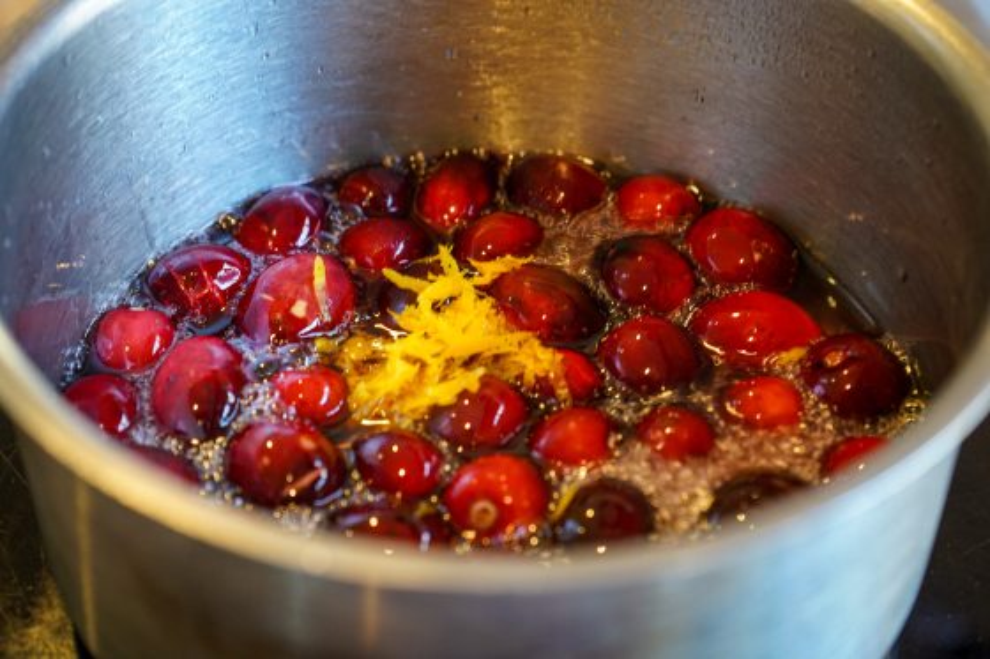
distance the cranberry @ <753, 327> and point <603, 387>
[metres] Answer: ~0.026 metres
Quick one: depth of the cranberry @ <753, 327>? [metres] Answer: ~0.326 metres
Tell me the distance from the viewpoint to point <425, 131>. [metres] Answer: ~0.364 metres
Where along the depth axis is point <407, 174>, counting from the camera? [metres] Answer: ~0.362 metres
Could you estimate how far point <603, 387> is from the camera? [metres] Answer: ~0.319 metres
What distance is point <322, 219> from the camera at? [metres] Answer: ~0.349 metres
